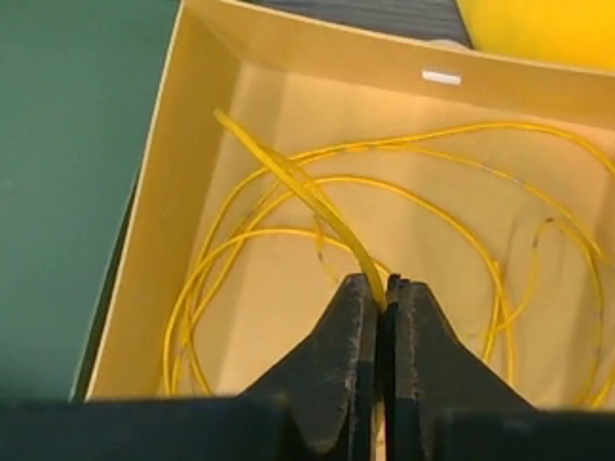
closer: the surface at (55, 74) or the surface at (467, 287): the surface at (467, 287)
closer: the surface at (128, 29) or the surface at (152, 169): the surface at (152, 169)
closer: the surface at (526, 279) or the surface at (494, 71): the surface at (494, 71)
